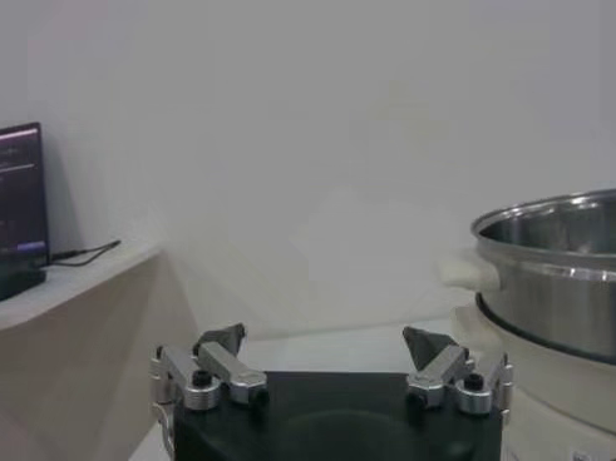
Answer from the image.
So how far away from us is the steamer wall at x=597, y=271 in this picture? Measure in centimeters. About 27.5cm from the camera.
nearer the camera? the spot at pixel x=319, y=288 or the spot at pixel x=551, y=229 The spot at pixel x=551, y=229 is nearer.
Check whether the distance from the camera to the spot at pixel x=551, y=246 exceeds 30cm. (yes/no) Yes
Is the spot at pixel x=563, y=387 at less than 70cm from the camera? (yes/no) Yes
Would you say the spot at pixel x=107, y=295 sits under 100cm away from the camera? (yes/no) Yes
